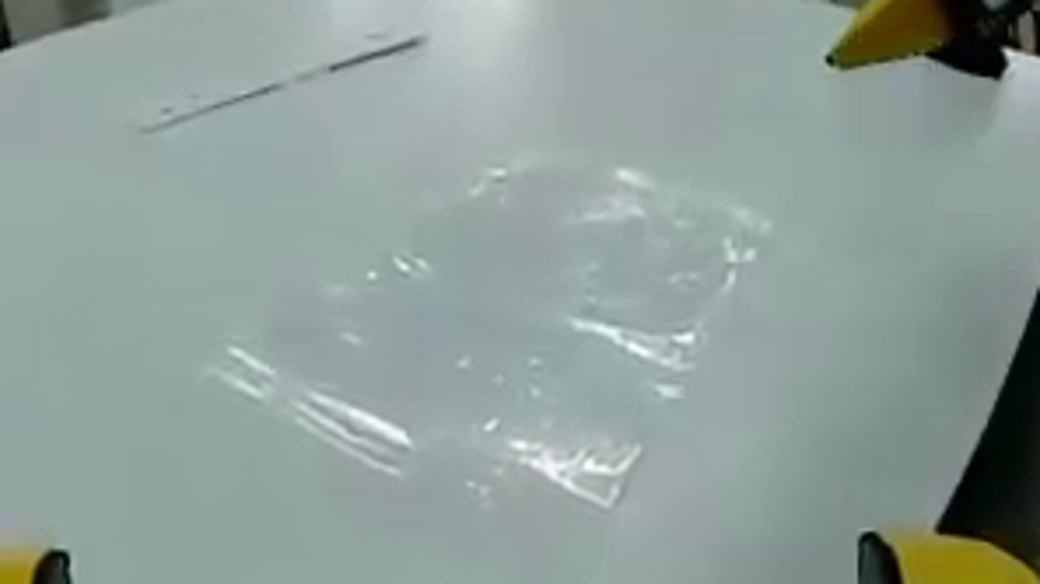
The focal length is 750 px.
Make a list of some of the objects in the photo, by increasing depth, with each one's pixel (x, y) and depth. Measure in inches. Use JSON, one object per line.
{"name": "clear plastic bag", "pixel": [537, 323], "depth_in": 12.6}
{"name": "white strip", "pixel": [379, 43], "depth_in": 29.2}

